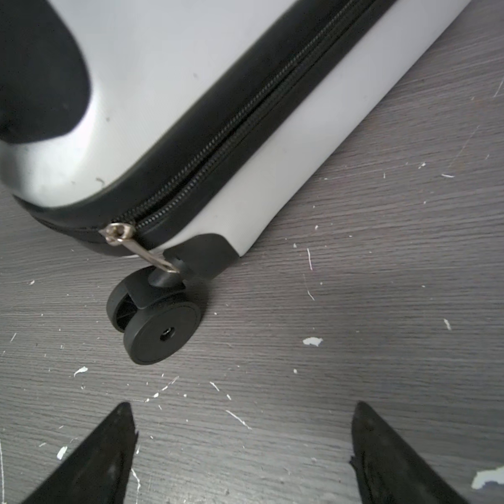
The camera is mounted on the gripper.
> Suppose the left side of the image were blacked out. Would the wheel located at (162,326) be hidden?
yes
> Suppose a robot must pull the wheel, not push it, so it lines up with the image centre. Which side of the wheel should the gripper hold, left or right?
right
